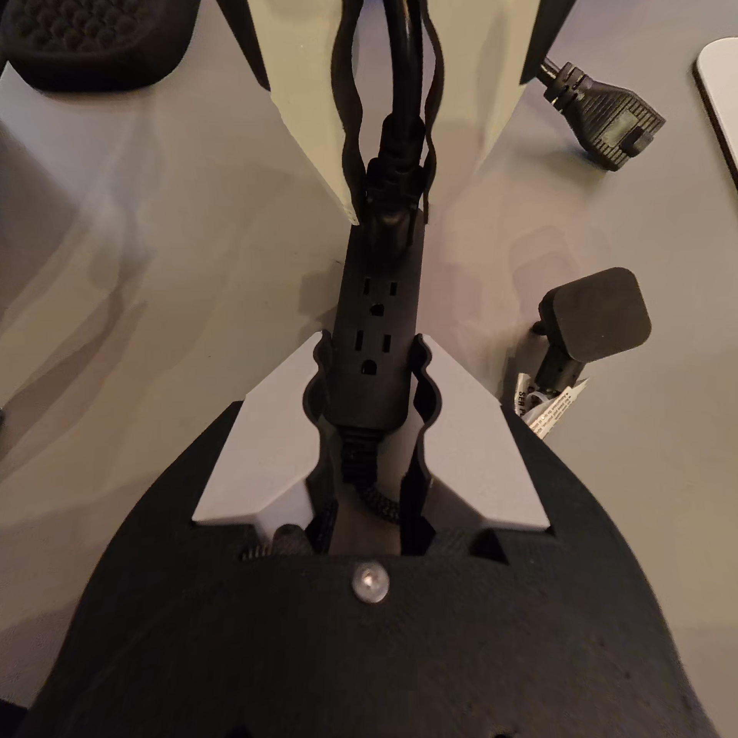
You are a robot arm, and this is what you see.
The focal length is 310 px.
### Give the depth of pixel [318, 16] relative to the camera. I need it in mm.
79

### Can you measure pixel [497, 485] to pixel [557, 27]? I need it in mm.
109

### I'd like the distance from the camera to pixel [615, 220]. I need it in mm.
185

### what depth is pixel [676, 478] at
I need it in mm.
146

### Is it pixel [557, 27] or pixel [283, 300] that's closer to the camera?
pixel [557, 27]

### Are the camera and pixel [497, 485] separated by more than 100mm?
No

